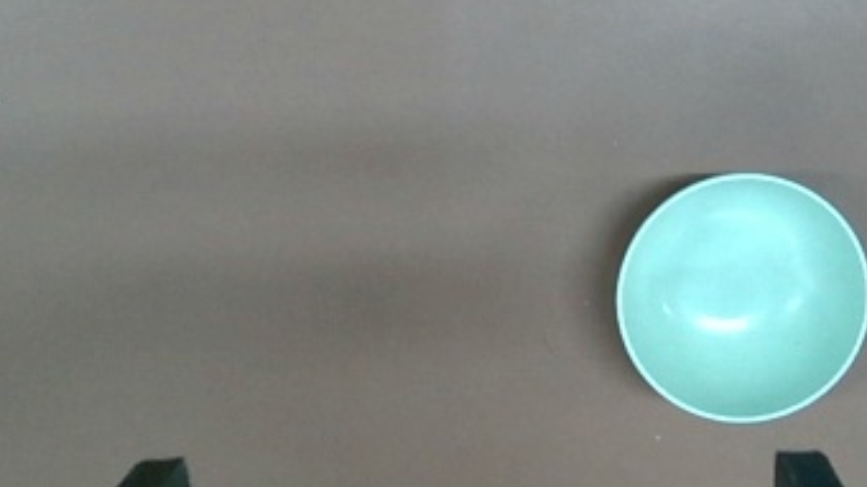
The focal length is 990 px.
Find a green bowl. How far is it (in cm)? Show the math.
Location: (743, 286)
Edge pixels: (744, 174), (744, 421)
Span in pixels = 421 − 174 = 247 px
Physical span ≈ 13.6 cm
Depth = focal length × physical span ÷ span in pixels = 990 × 13.6 ÷ 247 = 54.5 cm
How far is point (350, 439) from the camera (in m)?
0.581
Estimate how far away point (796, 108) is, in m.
0.568
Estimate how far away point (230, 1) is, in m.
0.559
